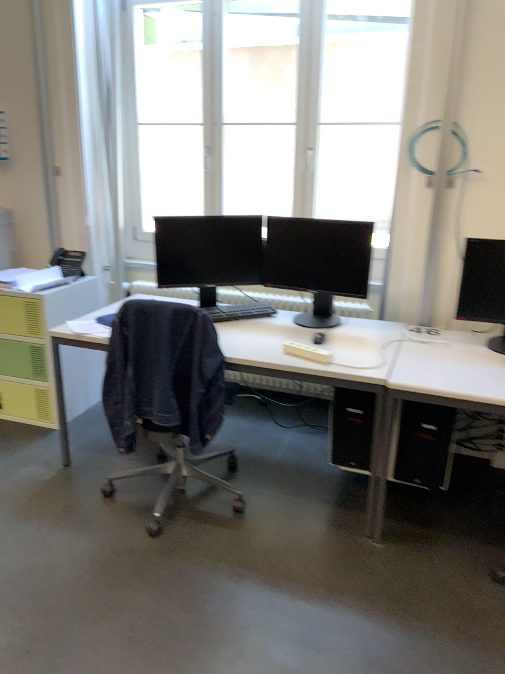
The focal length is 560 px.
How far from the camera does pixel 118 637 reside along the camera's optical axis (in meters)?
1.86

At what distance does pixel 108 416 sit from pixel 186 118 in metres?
2.21

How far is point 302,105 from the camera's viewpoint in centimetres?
333

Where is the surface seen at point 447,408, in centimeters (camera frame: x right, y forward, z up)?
(86, 247, -35)

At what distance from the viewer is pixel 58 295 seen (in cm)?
327

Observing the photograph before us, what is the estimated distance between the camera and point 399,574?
217 centimetres

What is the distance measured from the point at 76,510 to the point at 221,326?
1064mm

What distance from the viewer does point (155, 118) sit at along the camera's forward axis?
4.21 meters

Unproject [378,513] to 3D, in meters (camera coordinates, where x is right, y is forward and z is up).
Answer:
(0.55, 2.41, -0.79)

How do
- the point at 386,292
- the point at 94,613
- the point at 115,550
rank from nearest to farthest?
the point at 94,613 → the point at 115,550 → the point at 386,292

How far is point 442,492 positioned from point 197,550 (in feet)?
3.90

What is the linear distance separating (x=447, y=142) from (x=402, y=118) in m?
0.25

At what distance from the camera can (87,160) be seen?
3.49 metres

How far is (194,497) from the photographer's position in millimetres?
2596

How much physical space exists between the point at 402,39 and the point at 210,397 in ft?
6.44

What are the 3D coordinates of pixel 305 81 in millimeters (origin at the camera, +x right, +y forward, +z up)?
(315, 3301, 1456)

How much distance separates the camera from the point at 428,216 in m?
2.76

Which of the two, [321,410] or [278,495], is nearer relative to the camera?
[278,495]

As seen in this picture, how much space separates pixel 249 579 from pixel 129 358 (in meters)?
0.99

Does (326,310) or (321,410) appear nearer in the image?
(326,310)

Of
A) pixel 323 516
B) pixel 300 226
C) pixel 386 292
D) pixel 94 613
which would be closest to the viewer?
pixel 94 613

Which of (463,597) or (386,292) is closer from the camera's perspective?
(463,597)

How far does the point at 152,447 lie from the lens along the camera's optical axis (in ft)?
9.73
